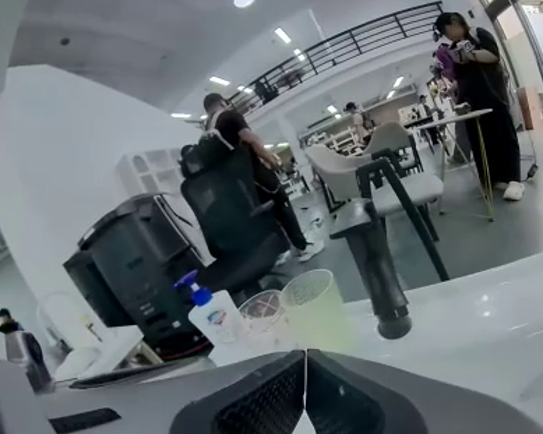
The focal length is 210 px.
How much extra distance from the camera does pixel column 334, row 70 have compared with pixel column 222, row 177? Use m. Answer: 3.42m.
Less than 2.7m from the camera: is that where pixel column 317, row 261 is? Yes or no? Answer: Yes.
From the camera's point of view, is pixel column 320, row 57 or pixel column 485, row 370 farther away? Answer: Pixel column 320, row 57.
